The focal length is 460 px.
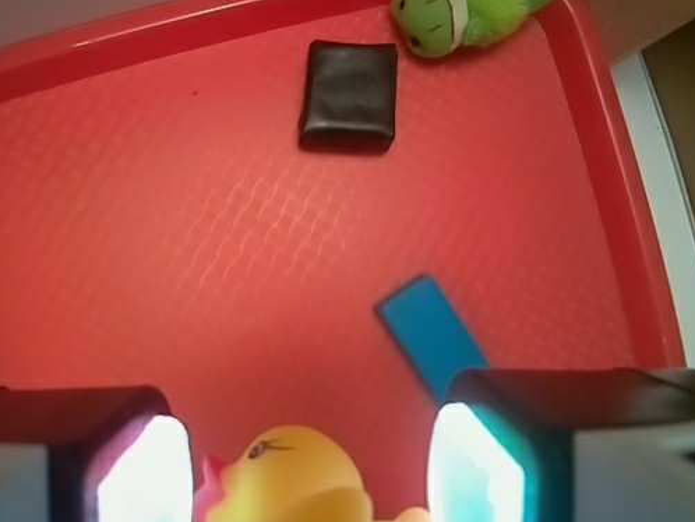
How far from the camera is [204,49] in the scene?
22.1cm

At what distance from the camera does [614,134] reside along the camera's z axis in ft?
0.776

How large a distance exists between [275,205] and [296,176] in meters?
0.018

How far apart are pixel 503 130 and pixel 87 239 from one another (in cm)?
21.8

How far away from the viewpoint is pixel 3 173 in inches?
8.10

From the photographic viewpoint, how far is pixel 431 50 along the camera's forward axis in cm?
22.0

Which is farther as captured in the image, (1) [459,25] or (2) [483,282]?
(2) [483,282]

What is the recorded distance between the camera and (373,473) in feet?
0.763

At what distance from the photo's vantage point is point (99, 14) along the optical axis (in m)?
0.201

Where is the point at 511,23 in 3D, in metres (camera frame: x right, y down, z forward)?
(0.076, -0.109, 0.214)

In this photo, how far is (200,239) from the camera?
0.723ft

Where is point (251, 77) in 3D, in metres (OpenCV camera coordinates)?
(-0.047, -0.092, 0.225)

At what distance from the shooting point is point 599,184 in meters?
0.249

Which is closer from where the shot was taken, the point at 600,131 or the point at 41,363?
the point at 41,363

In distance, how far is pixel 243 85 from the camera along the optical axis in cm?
22.4

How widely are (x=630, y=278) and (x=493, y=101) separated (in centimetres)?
11.6

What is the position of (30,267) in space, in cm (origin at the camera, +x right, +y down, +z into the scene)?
(-15.6, 0.3, 20.8)

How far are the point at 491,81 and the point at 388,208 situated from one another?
8.6cm

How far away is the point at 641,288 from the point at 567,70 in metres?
0.119
